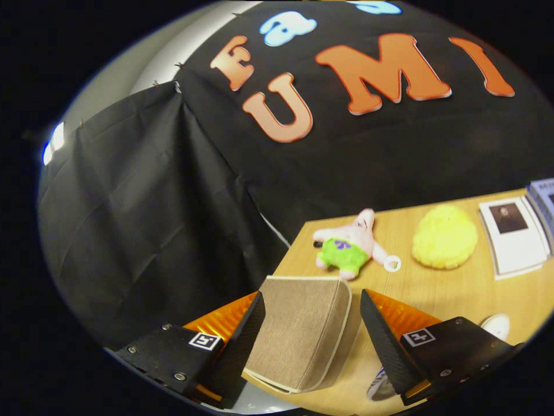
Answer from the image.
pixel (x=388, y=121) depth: 0.52 m
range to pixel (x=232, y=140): 1.04 m
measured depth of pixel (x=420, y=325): 0.06 m
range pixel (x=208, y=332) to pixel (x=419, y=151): 0.78 m
